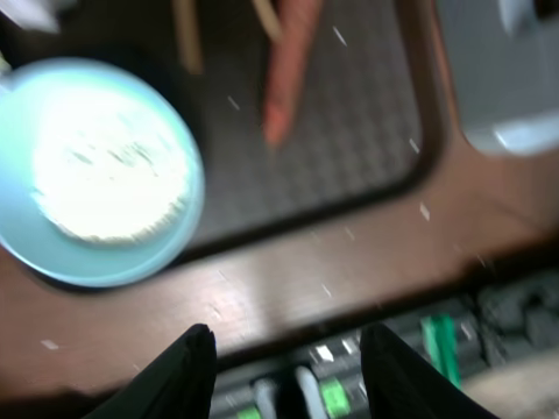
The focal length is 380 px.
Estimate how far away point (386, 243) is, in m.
0.28
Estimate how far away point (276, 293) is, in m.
0.28
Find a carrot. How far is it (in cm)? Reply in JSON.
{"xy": [296, 63], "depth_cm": 23.2}
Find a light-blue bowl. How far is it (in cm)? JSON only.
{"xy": [80, 263], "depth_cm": 22.4}
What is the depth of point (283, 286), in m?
0.28
